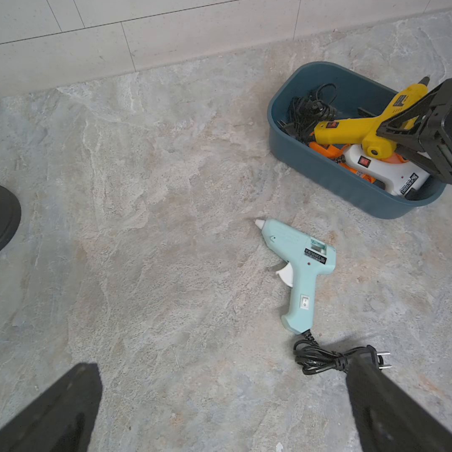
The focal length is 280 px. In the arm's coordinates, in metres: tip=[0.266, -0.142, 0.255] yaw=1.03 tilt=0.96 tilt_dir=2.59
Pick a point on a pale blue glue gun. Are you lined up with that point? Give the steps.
Pale blue glue gun: at (308, 255)
Spot straight below the gripper: (223, 372)
Error right in the picture ≈ 0.104 m
Error up in the picture ≈ 0.118 m
Picture right, in the arm's axes = (cos(yaw), sin(yaw)) = (cos(1.03), sin(1.03)) = (0.515, 0.857)
Picture up, in the arm's axes = (-sin(yaw), cos(yaw)) = (-0.857, 0.515)
Move = error right × picture right + error up × picture up = 0.104 × (0.515, 0.857) + 0.118 × (-0.857, 0.515) = (-0.048, 0.150) m
Goal = tip + move = (0.266, -0.142) + (-0.048, 0.150) = (0.218, 0.008) m
Length of the move = √((-0.048)² + 0.150²) = 0.157 m
Lined up (within 0.02 m)? 0.157 ≥ 0.02, so no
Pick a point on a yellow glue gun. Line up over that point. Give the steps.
Yellow glue gun: at (353, 131)
Spot straight below the gripper: (223, 372)
Error right in the picture ≈ 0.172 m
Error up in the picture ≈ 0.265 m
Picture right, in the arm's axes = (cos(yaw), sin(yaw)) = (cos(1.03), sin(1.03)) = (0.515, 0.857)
Picture up, in the arm's axes = (-sin(yaw), cos(yaw)) = (-0.857, 0.515)
Move = error right × picture right + error up × picture up = 0.172 × (0.515, 0.857) + 0.265 × (-0.857, 0.515) = (-0.139, 0.284) m
Goal = tip + move = (0.266, -0.142) + (-0.139, 0.284) = (0.127, 0.142) m
Length of the move = √((-0.139)² + 0.284²) = 0.316 m
Lined up before moving (within 0.02 m)? 0.316 ≥ 0.02, so no
